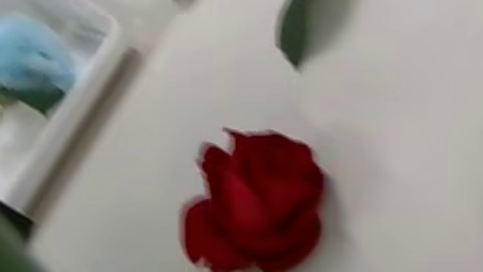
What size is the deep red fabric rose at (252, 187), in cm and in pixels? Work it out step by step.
Actual span ≈ 7.7 cm
Edge pixels: (250, 265), (255, 134)
Apparent span = √((255 - 250)² + (265 - 134)²) = 131 px
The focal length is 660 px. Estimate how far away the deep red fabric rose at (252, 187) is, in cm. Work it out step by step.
Distance = focal length × actual span / apparent span = 660 × 7.7 / 131 = 38.8 cm
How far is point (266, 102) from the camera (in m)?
0.51
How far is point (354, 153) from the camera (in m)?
0.41
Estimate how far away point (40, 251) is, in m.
0.62
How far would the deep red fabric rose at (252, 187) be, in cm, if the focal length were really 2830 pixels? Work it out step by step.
Distance = focal length × actual span / apparent span = 2830 × 7.7 / 131 = 166.3 cm
